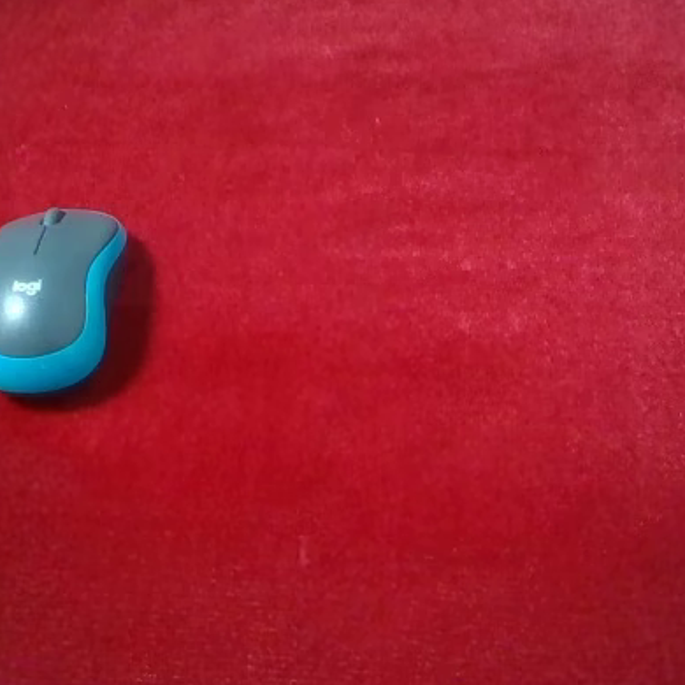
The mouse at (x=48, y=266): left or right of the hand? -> Left, that's it.
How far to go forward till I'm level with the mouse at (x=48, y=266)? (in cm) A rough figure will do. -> I'd say 30 centimetres.
